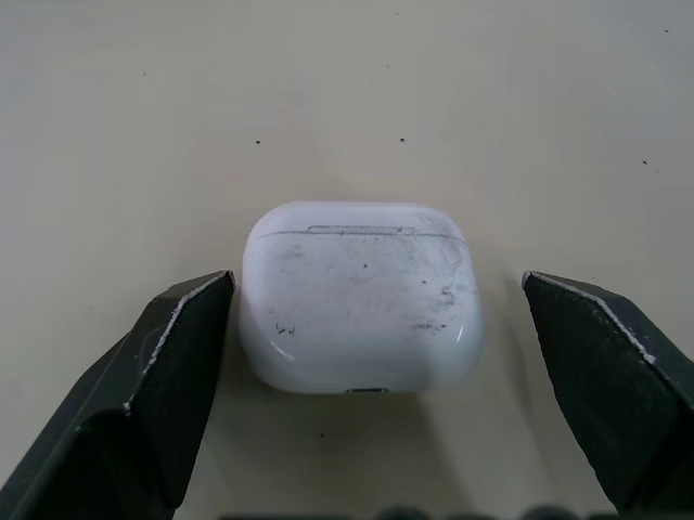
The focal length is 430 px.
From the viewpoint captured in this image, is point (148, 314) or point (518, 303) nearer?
point (148, 314)

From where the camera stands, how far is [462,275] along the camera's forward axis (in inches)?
3.55

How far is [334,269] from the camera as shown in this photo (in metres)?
0.087

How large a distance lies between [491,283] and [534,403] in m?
0.029

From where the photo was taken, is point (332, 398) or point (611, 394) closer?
point (611, 394)

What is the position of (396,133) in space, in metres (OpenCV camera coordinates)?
(0.015, -0.040, 0.134)

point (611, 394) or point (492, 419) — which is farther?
point (492, 419)

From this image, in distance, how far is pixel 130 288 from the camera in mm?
96

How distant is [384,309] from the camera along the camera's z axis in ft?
0.274

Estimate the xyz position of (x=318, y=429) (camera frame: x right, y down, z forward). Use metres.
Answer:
(-0.007, 0.036, 0.089)

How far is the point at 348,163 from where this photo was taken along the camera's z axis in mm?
125

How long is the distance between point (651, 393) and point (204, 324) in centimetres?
7.5

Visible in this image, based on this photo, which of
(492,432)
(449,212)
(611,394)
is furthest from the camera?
(449,212)

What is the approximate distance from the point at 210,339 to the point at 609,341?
0.072 m

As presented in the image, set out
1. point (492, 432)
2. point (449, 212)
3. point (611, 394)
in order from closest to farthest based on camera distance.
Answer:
point (611, 394), point (492, 432), point (449, 212)

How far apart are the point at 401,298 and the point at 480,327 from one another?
18mm

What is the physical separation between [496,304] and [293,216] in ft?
0.172

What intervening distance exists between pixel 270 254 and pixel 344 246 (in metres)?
0.015

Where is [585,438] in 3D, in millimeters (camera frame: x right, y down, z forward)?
(42, 32, 75)

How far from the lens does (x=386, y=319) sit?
8.2cm

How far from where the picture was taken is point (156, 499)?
0.066 meters

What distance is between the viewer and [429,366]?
0.082 metres

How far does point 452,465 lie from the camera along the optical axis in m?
0.089
